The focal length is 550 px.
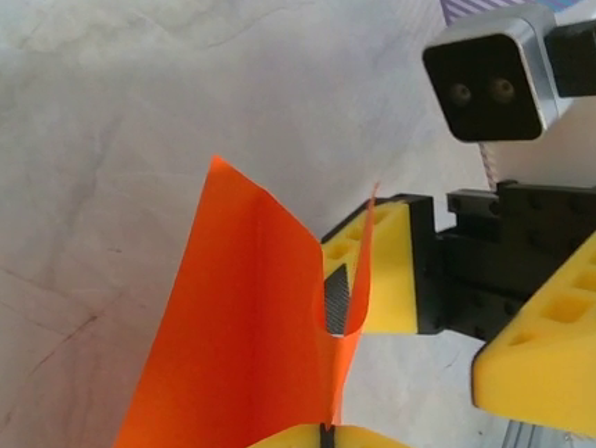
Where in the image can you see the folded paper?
[222, 359]

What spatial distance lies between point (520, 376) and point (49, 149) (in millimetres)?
148

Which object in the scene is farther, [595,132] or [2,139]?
[595,132]

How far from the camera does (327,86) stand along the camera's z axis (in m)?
0.317

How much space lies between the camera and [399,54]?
1.387 ft

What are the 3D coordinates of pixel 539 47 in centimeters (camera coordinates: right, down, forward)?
(7.6, -5.5, 16.9)

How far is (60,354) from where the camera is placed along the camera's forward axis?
157 mm

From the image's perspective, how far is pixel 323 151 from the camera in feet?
0.986

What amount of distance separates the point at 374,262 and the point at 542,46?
0.094 m

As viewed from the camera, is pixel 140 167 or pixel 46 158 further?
pixel 140 167

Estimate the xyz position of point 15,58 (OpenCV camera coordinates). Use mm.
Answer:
(-82, -48, 165)

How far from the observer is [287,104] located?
0.280 m

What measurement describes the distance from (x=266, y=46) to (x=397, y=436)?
226 mm

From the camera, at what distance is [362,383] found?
28.9cm

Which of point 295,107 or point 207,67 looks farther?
point 295,107

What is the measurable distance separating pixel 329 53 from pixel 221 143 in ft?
0.413

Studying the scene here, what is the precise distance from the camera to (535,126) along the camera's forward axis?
7.02 inches

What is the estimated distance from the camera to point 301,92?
29.2 centimetres
